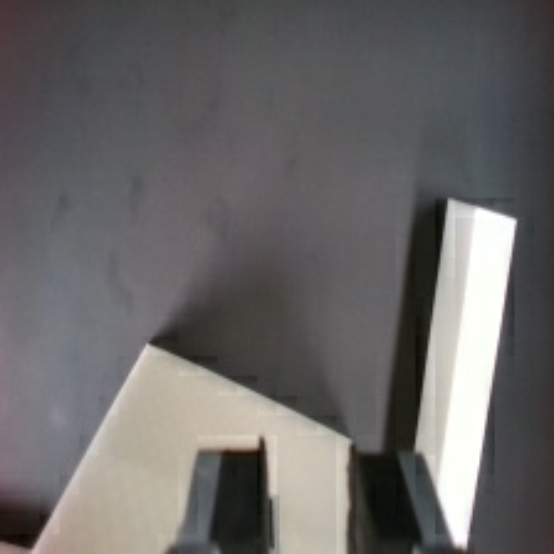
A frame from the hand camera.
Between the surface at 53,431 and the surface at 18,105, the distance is 0.10 m.
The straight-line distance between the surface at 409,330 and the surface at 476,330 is 0.04 m.
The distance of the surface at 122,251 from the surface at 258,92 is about 0.09 m.
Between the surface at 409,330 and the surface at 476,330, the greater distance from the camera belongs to the surface at 409,330.
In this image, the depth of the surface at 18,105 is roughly 0.20 m.
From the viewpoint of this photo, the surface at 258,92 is 0.20 m away.
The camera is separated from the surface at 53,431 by 0.22 m.
